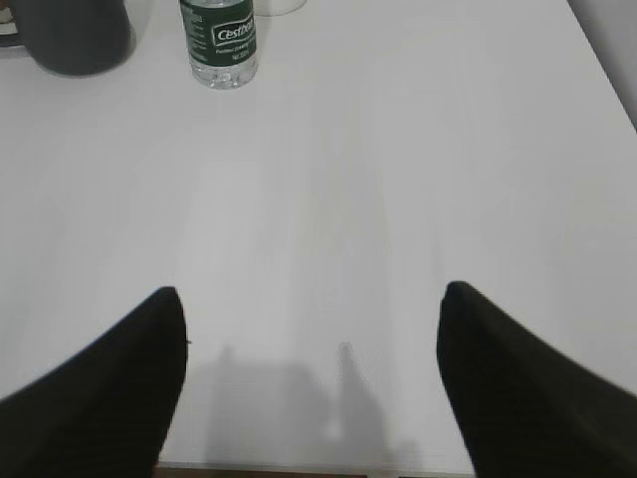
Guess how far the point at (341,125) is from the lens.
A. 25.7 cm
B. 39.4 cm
B. 39.4 cm
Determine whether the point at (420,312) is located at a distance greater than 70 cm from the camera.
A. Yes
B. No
B. No
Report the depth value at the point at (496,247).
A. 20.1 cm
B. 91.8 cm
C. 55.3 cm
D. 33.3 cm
D. 33.3 cm
